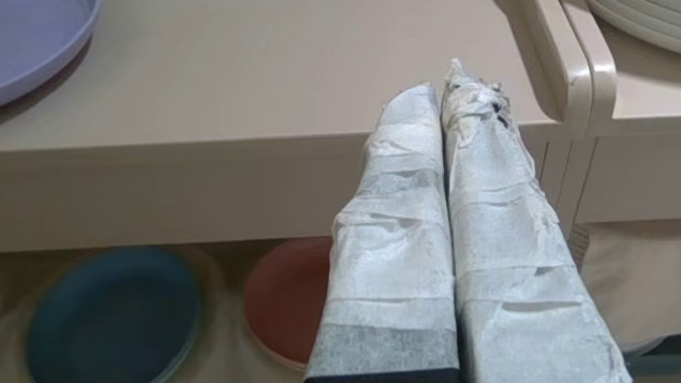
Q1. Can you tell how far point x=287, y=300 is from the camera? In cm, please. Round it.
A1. About 78 centimeters

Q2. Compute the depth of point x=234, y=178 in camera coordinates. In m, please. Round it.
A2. About 0.39 meters

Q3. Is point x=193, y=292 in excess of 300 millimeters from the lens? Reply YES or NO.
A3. YES

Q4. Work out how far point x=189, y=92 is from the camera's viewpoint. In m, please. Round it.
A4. About 0.41 meters

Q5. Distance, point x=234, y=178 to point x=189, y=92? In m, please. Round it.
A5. About 0.06 meters

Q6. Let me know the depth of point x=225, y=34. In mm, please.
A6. About 444 millimeters

